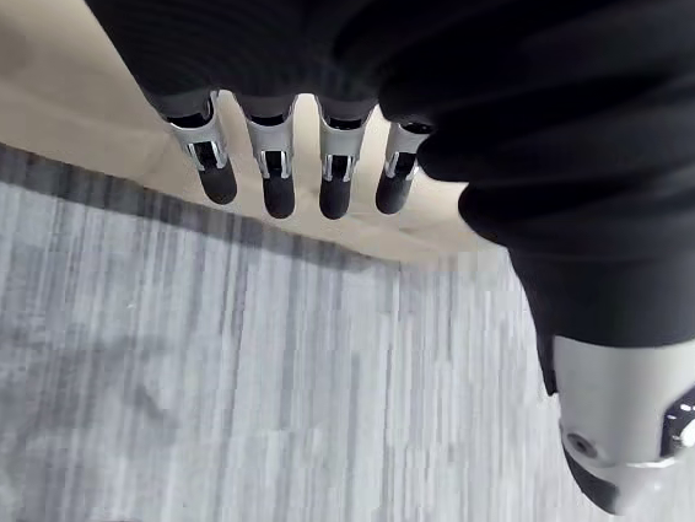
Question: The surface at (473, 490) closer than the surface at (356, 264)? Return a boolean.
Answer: False

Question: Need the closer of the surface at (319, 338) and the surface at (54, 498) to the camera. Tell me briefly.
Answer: Should be the surface at (54, 498).

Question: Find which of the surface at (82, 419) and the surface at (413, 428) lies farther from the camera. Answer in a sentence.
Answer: The surface at (413, 428) is deeper.

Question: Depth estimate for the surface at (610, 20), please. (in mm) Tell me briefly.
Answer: Close to 43 mm.

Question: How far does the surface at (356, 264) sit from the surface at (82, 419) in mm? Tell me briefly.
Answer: Best guess: 573 mm.

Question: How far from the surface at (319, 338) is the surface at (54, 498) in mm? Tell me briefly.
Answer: Just about 477 mm.

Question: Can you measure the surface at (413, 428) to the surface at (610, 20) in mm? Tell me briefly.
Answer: 1007 mm

